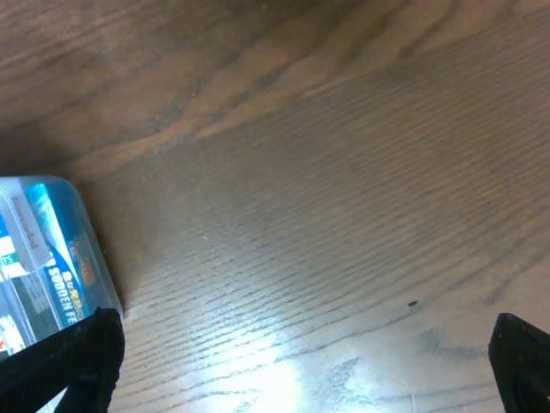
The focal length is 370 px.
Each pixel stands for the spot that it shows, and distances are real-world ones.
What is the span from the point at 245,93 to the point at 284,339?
6.59 inches

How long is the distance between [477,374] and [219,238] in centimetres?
20.9

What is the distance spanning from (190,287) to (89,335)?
17.5cm

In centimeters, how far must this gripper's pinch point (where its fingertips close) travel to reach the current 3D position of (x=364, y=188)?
16.4

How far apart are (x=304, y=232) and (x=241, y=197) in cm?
4.8

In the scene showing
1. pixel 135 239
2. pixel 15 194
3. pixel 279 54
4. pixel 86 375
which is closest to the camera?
pixel 86 375

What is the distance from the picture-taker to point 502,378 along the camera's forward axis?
8.6 centimetres

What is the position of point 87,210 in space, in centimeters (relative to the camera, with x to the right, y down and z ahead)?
(-12.2, 0.3, 25.3)

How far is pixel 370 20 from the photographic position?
0.228 meters

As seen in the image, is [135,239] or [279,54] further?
[135,239]

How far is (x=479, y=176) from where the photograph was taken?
0.238m

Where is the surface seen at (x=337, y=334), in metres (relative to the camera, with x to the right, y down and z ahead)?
(0.044, 0.090, 0.258)

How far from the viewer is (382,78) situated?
232mm

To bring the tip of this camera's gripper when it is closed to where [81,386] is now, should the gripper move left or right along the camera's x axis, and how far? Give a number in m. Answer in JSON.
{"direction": "left", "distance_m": 0.051}

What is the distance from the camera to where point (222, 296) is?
0.258 meters

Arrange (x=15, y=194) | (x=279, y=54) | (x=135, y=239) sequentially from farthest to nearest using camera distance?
1. (x=135, y=239)
2. (x=279, y=54)
3. (x=15, y=194)

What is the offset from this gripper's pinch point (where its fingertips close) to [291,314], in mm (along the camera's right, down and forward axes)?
(4, 40, 163)

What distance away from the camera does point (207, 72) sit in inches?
9.36

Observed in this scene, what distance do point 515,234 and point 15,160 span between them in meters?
0.335

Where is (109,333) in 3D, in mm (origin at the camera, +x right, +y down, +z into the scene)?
(-40, 31, 93)

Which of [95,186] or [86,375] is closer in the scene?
[86,375]

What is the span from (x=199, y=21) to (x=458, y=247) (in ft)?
0.735

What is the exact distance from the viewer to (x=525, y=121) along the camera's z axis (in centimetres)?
23.1

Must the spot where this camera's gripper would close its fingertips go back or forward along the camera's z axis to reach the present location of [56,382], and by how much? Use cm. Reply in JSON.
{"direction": "back", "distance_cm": 2.0}

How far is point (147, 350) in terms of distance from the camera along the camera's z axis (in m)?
0.265

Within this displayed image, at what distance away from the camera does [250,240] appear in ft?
0.825
